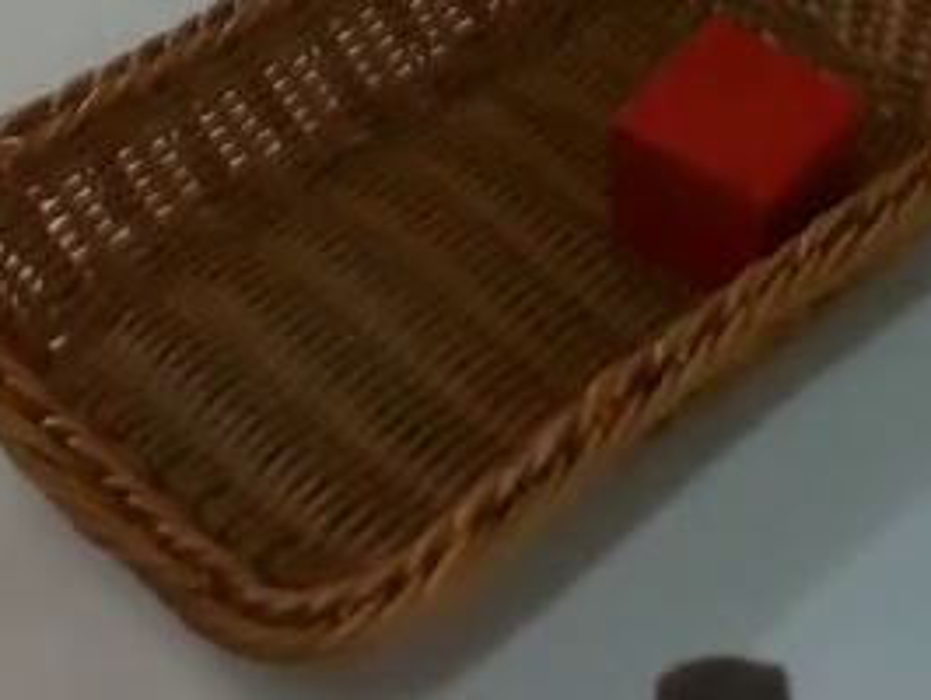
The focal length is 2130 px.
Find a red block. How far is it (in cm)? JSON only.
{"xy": [736, 148], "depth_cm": 55.6}
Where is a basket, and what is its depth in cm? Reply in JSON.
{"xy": [285, 292], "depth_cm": 59.3}
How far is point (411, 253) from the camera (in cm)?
60.3
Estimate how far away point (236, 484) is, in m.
0.545
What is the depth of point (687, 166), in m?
0.555
